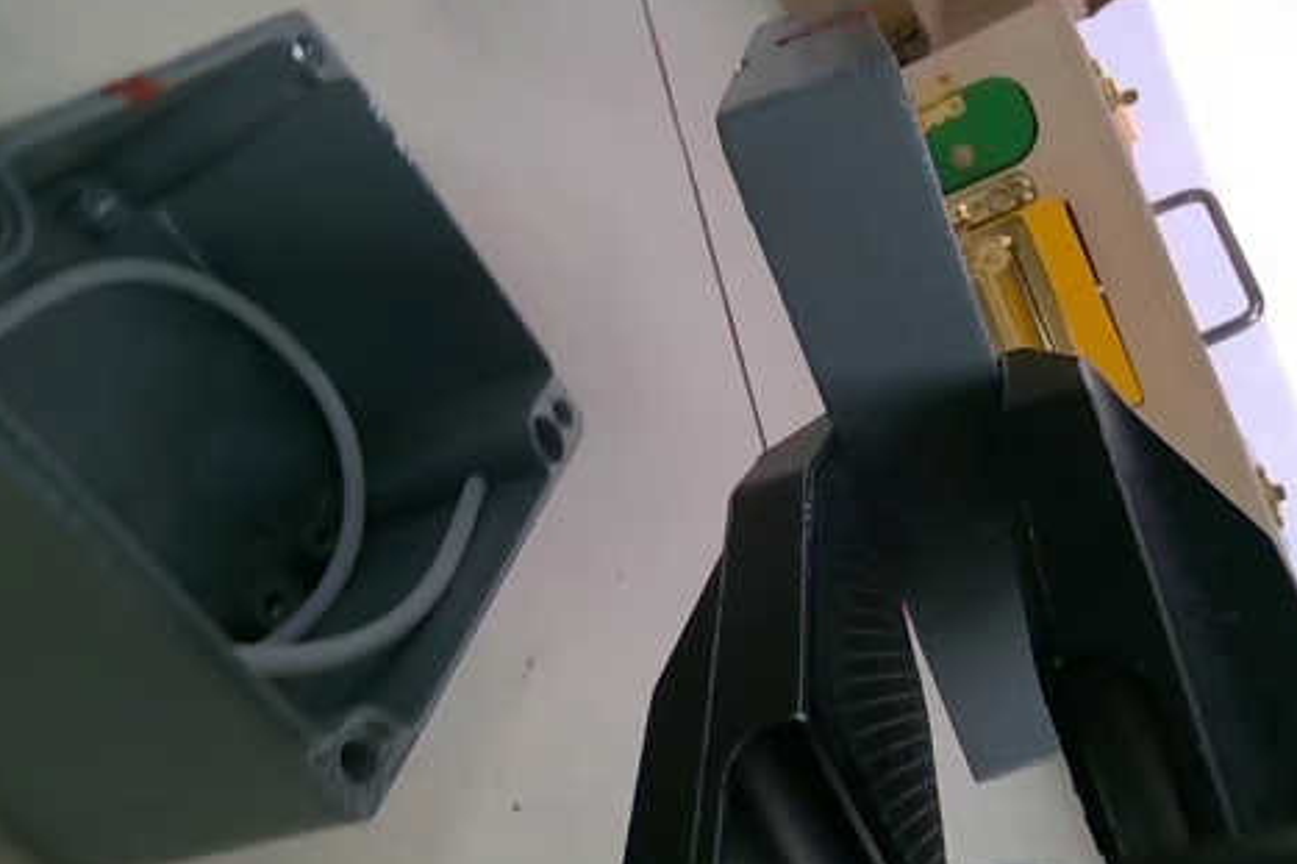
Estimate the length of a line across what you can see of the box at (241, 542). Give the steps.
Actual size ≈ 8.9 cm
Endpoints: (241, 29), (241, 845)
Apparent size = 845 − 29 = 816 px
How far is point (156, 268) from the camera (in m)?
0.130
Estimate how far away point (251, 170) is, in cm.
14.2
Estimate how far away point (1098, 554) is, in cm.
6.5
